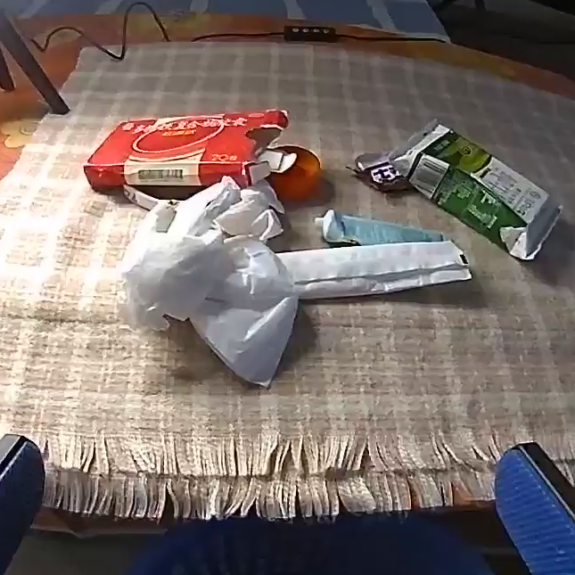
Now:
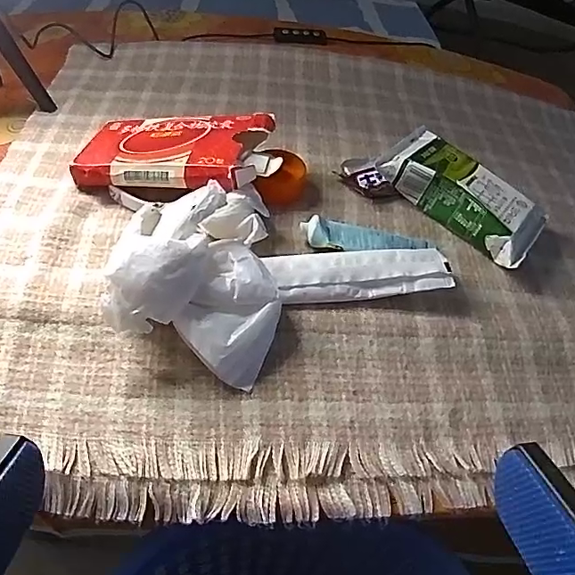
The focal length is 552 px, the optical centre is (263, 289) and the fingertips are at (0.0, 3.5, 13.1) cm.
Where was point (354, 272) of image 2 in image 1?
[370, 266]
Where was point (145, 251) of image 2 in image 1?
[161, 248]
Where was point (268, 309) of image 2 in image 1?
[285, 304]
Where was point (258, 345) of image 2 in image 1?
[276, 340]
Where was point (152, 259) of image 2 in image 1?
[168, 256]
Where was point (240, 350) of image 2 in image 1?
[257, 345]
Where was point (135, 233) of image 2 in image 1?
[151, 230]
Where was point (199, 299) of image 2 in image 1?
[215, 295]
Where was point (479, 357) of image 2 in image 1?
[495, 348]
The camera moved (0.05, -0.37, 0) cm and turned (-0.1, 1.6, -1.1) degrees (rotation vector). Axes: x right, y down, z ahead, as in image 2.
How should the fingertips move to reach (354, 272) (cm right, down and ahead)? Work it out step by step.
In image 1: (370, 266)
Lens distortion: small
With the camera's turn undone = (370, 266) rotated by (0.1, -1.6, 1.1) degrees = (355, 267)
Disparity in y = 267 - 272 = -5 px, too small to triangulate
Depth by eye ≈ 36.9 cm
Right of the camera = (x - centre x) * depth / focal length = (354 - 263) * 36.9 / 552 = 6.1 cm
Down from the camera = (y - centre y) * depth / focal length = (272 - 289) * 36.9 / 552 = -1.1 cm
From the fingertips = (right, down, depth) - fingertips = (6.1, -1.1, 36.9) - (0.0, 3.5, 13.1) = (6.1, -4.6, 23.8) cm
If I closed now, would that point be between the fingertips? no
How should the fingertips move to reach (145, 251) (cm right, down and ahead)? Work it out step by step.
In image 1: (161, 248)
Lens distortion: small
With the camera's turn undone = (161, 248) rotated by (0.1, -1.6, 1.1) degrees = (146, 245)
Disparity in y = 245 - 251 = -6 px, too small to triangulate
Depth by eye ≈ 31.3 cm
Right of the camera = (x - centre x) * depth / focal length = (145 - 263) * 31.3 / 552 = -6.7 cm
Down from the camera = (y - centre y) * depth / focal length = (251 - 289) * 31.3 / 552 = -2.2 cm
From the fingertips = (right, down, depth) - fingertips = (-6.7, -2.2, 31.3) - (0.0, 3.5, 13.1) = (-6.7, -5.7, 18.2) cm
If I closed now, would that point be between the fingertips? no
